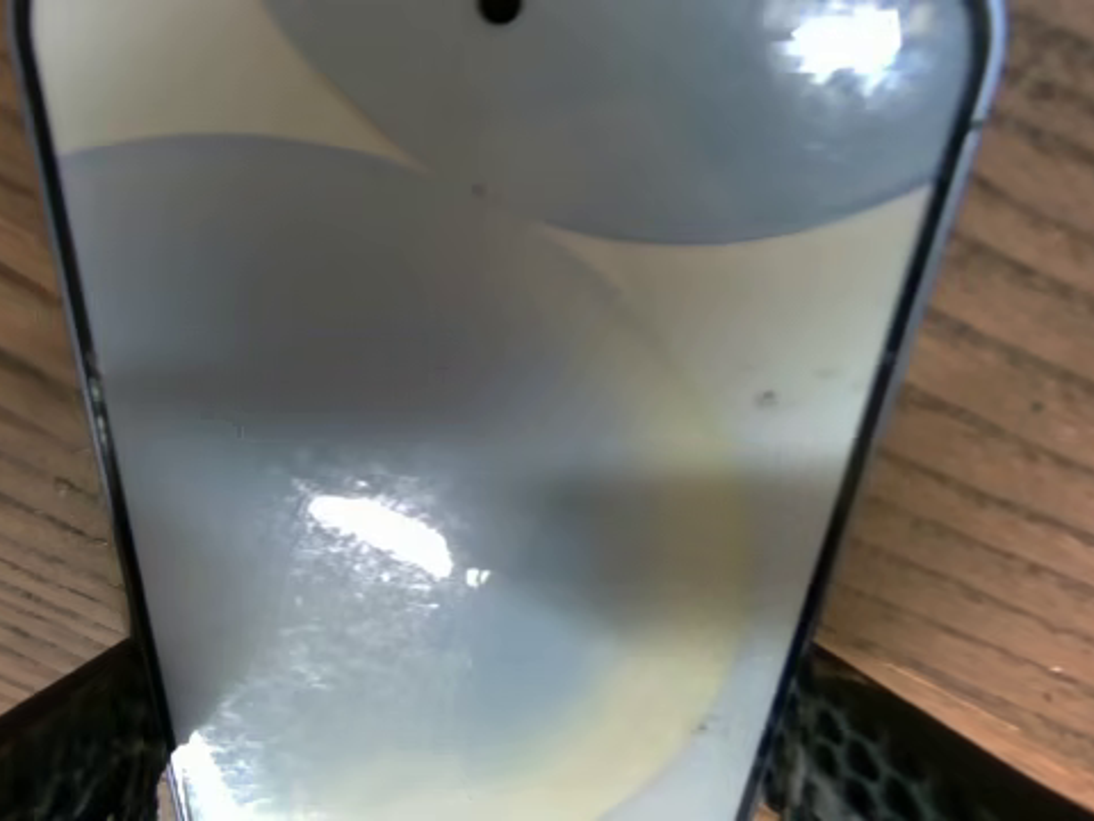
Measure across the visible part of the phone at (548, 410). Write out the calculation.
Physical span ≈ 7.7 cm
Opposite edges: (90, 410), (883, 410)
Apparent span = 883 - 90 = 793 px
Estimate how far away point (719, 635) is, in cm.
8.1
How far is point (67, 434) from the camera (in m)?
0.081
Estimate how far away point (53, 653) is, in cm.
9.6
